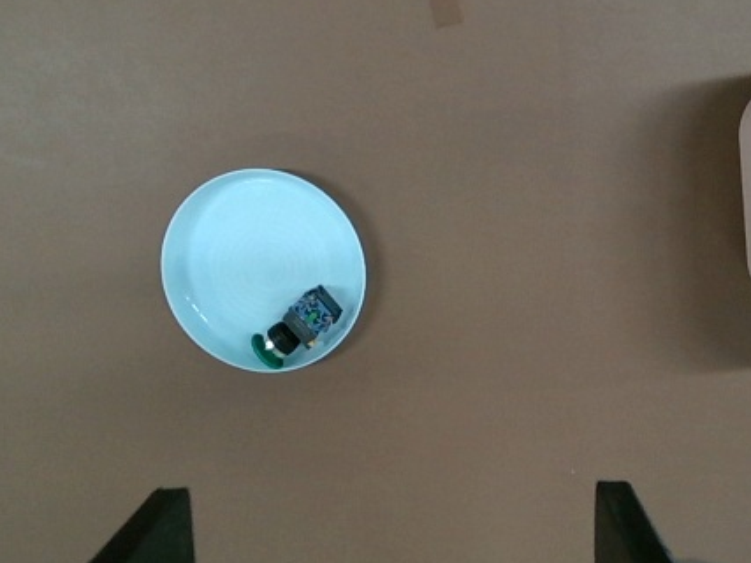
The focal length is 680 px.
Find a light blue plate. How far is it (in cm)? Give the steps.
Position in the image: (257, 236)
Edge pixels: (263, 169), (263, 372)
Size in pixels = 372 - 169 = 203 px
True size: about 18.3 cm
Distance from the camera = focal length * true size / size in pixels = 680 * 18.3 / 203 = 61.3 cm
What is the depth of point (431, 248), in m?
0.60
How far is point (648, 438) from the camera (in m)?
0.62
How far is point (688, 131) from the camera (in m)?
0.57
